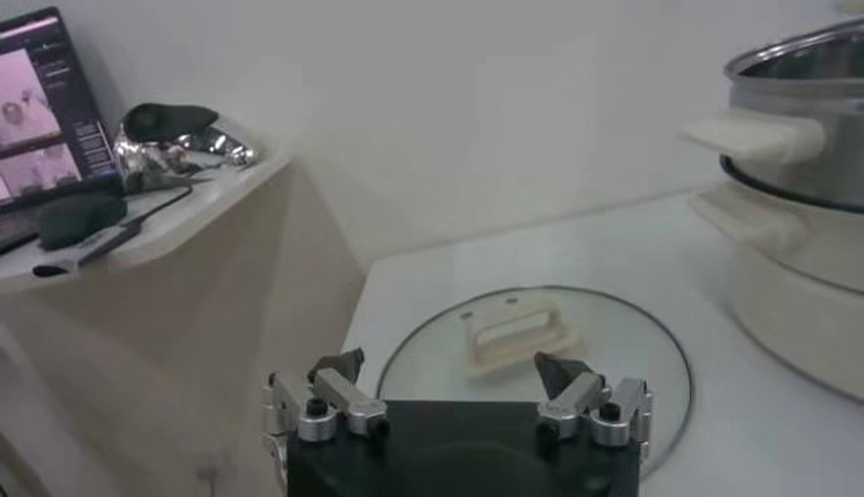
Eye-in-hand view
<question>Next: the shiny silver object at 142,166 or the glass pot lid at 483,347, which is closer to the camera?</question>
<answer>the glass pot lid</answer>
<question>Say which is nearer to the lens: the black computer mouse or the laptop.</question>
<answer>the black computer mouse</answer>
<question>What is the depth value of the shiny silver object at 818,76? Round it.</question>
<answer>0.37 m</answer>
